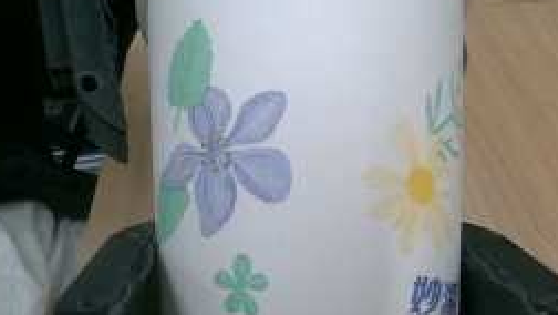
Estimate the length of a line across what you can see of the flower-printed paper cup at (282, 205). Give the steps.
Actual size: about 5.1 cm
Opposite edges: (158, 205), (459, 205)
Size in pixels = 459 - 158 = 301 px
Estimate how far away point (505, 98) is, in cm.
31.6
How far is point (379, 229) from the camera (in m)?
0.073
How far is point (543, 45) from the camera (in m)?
0.346
